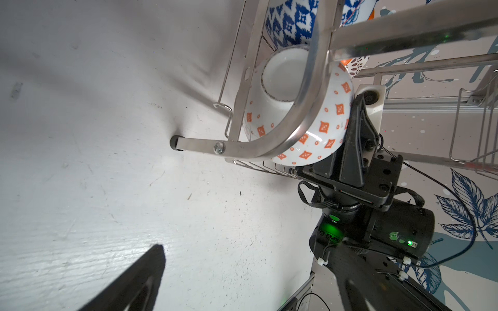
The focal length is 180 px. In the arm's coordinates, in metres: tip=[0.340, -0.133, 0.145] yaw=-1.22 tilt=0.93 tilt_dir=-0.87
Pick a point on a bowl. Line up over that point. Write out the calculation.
Bowl: at (277, 76)
Spot straight below the gripper: (141, 190)
Error right in the image ≈ 0.063 m
Error up in the image ≈ 0.096 m
Image right, in the arm's axes = (cos(yaw), sin(yaw)) = (cos(-1.22), sin(-1.22)) = (0.344, -0.939)
Image up, in the arm's axes = (-sin(yaw), cos(yaw)) = (0.939, 0.344)
Move = error right · image right + error up · image up = 0.063 · (0.344, -0.939) + 0.096 · (0.939, 0.344) = (0.112, -0.026) m
Goal = tip + move = (0.340, -0.133) + (0.112, -0.026) = (0.452, -0.159) m
Distance to move = √(0.112² + (-0.026)²) = 0.115 m
Lined up before moving (within 0.02 m)? 0.115 ≥ 0.02, so no
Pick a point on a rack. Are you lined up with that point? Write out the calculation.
Rack: at (450, 21)
Spot straight below the gripper: (141, 190)
Error right in the image ≈ 0.047 m
Error up in the image ≈ 0.102 m
Image right, in the arm's axes = (cos(yaw), sin(yaw)) = (cos(-1.22), sin(-1.22)) = (0.344, -0.939)
Image up, in the arm's axes = (-sin(yaw), cos(yaw)) = (0.939, 0.344)
Move = error right · image right + error up · image up = 0.047 · (0.344, -0.939) + 0.102 · (0.939, 0.344) = (0.112, -0.009) m
Goal = tip + move = (0.340, -0.133) + (0.112, -0.009) = (0.452, -0.142) m
Distance to move = √(0.112² + (-0.009)²) = 0.112 m
Lined up (within 0.02 m)? 0.112 ≥ 0.02, so no
